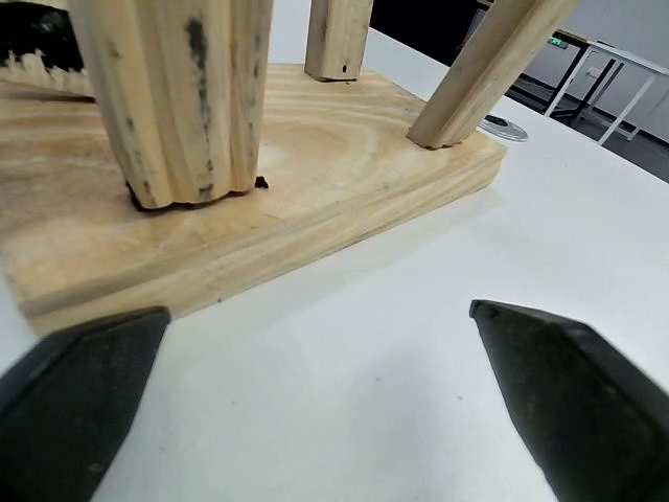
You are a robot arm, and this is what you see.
Input: Using depth, how far is the spot at (454, 249) from the spot at (346, 461)? Report lengths in cm. A rough figure will do.
Output: My estimate is 13 centimeters.
Input: How far does the spot at (454, 249) lie from the point of view of this shot? Report lengths in cm. A rough figure will do.
Output: It's 18 centimeters away.
Input: How far is the spot at (251, 323) to the spot at (164, 270)? Report lengths in cm. A rough figure will do.
Output: About 4 centimeters, straight-line.
Input: Judging from the image, how far is the spot at (451, 249) from the spot at (14, 289)? Report lengths in cm. A rough figure will do.
Output: That's roughly 18 centimeters.
Input: Depth check: which is nearer the camera, the spot at (451, 249) or the spot at (14, 289)?
Output: The spot at (14, 289) is closest.
Input: Say the depth of the spot at (251, 323). Report lengths in cm. A rough figure will do.
Output: Looks like 12 centimeters.
